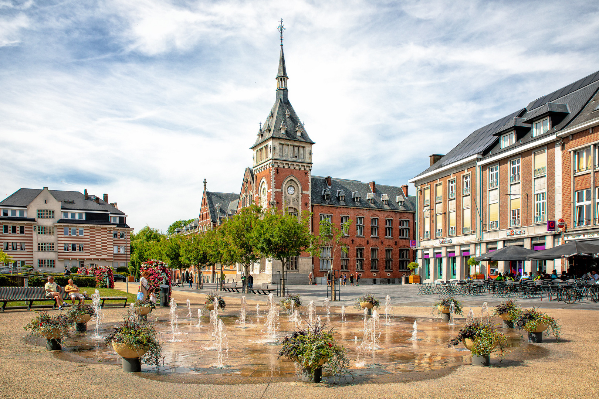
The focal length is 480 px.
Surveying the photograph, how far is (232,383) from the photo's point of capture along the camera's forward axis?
8266 mm

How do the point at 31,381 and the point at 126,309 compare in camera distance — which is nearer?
the point at 31,381

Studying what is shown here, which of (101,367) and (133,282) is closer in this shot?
(101,367)

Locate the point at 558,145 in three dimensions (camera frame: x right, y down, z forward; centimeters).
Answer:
(1956, -412, 3616)

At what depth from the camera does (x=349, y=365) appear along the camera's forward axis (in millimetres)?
9945

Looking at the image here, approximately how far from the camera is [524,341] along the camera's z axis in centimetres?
1251

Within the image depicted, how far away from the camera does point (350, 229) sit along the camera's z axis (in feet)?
226

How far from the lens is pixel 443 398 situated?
7312 millimetres

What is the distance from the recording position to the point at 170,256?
64.2m

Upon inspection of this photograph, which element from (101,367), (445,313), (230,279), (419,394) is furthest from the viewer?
(230,279)

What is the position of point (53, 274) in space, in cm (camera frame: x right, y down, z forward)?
(-2123, 649, 4125)

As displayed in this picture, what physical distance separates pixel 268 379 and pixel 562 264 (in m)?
32.9

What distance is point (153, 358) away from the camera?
31.5ft

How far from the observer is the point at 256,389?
7.87m

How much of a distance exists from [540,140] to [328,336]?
34.8 m

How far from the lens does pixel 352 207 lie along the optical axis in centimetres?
6962

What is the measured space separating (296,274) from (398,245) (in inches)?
743

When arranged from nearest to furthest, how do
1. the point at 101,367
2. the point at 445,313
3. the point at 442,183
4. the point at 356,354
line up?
the point at 101,367 < the point at 356,354 < the point at 445,313 < the point at 442,183

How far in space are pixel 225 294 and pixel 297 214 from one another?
25198 millimetres

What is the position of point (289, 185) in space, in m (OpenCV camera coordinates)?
(-1.37, -1.86, 64.25)

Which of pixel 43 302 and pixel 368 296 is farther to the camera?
pixel 43 302

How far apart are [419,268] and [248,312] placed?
37018 millimetres

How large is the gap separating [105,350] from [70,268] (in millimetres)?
69009
